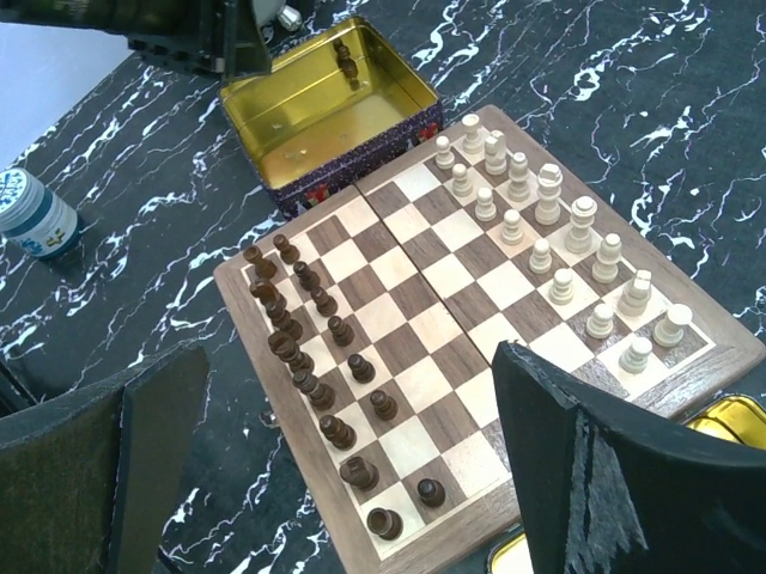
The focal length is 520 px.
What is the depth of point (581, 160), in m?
0.436
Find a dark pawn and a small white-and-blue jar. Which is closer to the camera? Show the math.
Dark pawn: pixel (430, 487), depth ~ 29.3 cm
Small white-and-blue jar: pixel (18, 208), depth ~ 49.1 cm
Depths: 29.3 < 49.1
Closer to the camera: dark pawn
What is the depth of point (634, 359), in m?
0.310
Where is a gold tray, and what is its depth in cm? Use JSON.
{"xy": [310, 110], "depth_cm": 54.0}
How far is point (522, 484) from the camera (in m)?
0.122
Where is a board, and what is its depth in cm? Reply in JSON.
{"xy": [423, 275], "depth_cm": 38.9}
